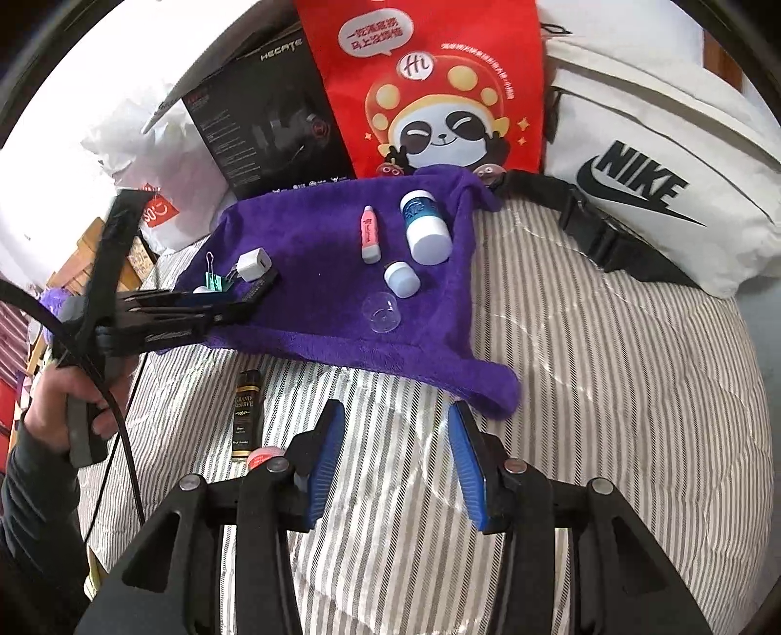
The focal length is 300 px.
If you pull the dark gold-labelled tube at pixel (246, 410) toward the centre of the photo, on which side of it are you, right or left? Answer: Right
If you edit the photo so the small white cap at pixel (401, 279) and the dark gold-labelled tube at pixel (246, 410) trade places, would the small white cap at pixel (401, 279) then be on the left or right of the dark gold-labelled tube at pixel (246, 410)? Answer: Left
